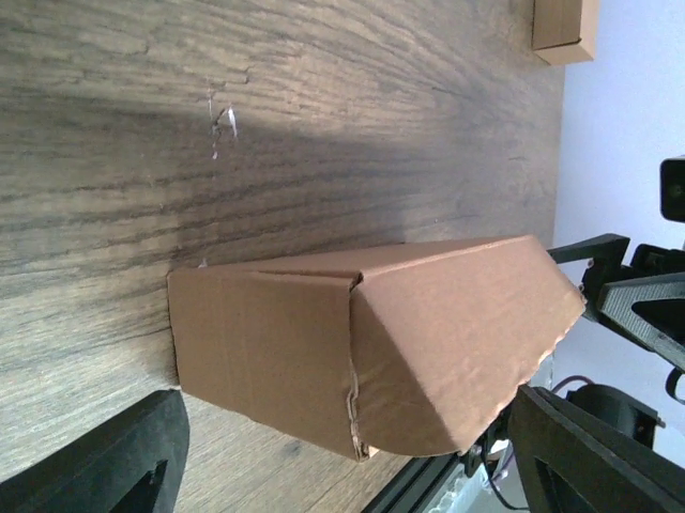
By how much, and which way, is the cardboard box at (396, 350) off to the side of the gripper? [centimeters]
Right: 1.2 cm.
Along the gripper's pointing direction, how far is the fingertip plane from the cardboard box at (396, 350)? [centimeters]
1.5 cm.
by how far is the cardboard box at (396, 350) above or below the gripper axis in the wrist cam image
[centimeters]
Up: 0.7 cm.
